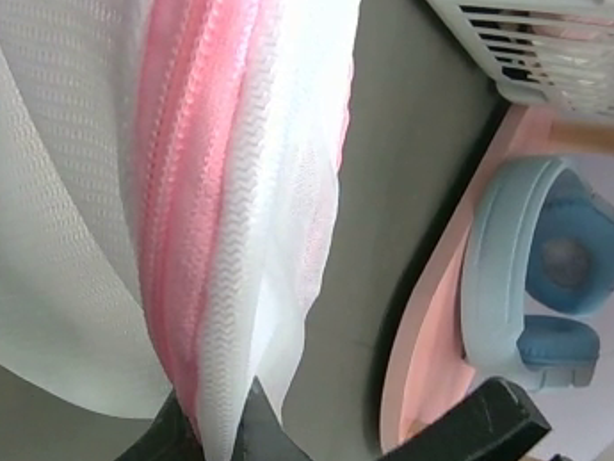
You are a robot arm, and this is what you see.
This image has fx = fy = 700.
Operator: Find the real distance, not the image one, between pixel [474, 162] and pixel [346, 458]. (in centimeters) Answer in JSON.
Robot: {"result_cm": 26.9}
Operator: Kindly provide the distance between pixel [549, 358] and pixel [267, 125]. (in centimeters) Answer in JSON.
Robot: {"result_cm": 53.0}
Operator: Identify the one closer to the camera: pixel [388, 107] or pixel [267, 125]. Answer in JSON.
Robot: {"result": "pixel [267, 125]"}
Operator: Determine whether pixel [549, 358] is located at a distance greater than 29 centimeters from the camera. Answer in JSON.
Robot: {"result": true}
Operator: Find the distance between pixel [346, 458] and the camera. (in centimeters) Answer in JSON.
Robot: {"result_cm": 47.9}
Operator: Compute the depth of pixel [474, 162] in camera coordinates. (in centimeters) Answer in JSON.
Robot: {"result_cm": 60.2}
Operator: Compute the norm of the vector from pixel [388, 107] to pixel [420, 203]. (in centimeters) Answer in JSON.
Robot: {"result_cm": 10.5}
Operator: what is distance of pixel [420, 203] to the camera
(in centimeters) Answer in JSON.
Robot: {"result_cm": 50.8}
